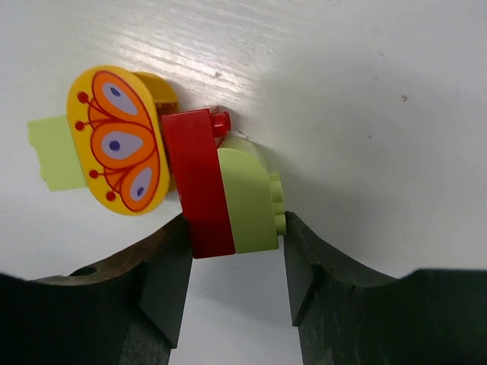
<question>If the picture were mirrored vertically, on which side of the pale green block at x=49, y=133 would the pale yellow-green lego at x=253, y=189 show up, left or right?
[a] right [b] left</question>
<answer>[a] right</answer>
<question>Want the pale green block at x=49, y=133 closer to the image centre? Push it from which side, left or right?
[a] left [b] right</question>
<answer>[a] left</answer>
